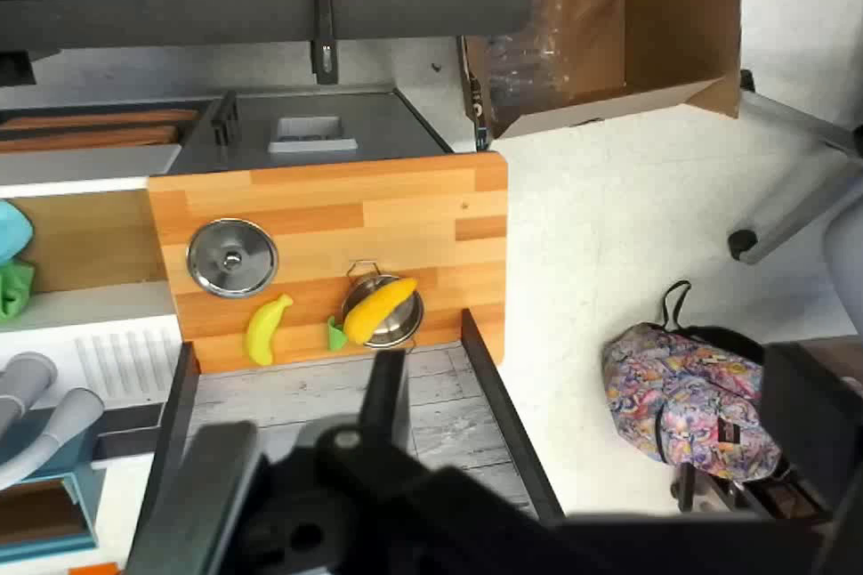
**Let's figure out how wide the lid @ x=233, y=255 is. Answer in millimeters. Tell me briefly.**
Width-wise, the lid @ x=233, y=255 comes in at 93 millimeters.

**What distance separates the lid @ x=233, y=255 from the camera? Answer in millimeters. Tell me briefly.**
From the viewpoint of this photo, the lid @ x=233, y=255 is 712 millimeters away.

